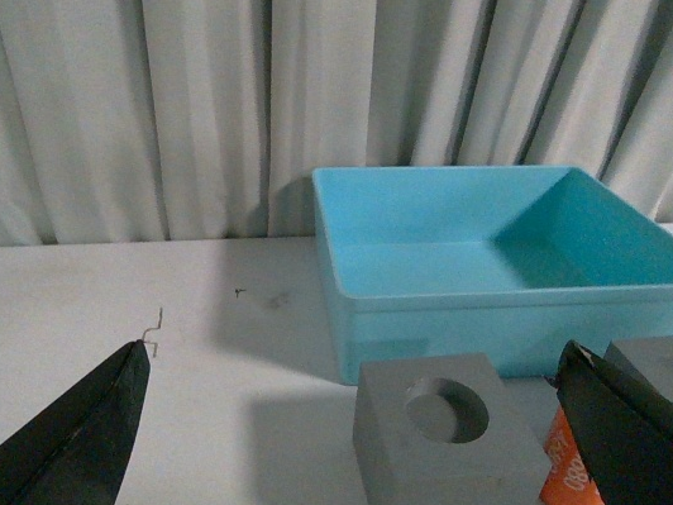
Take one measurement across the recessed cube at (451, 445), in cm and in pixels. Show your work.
Real size ≈ 12.4 cm
Opposite edges: (354, 445), (539, 445)
Size in the image = 539 - 354 = 185 px
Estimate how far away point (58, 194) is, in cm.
57.0
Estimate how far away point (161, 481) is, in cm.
35.4
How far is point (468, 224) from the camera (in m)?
0.619
